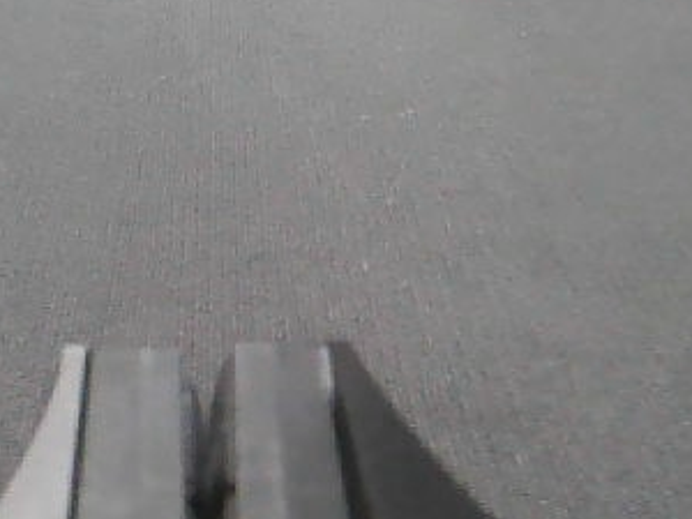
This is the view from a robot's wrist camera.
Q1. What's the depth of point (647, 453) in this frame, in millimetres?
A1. Point (647, 453) sits about 347mm away.

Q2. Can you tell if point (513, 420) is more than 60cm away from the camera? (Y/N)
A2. N

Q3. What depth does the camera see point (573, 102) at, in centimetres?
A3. Somewhere near 55.1cm.

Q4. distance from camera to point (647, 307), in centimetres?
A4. 40.9cm or so.

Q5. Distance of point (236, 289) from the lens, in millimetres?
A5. Depth: 404mm.

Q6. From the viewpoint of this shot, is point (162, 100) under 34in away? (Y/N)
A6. Y

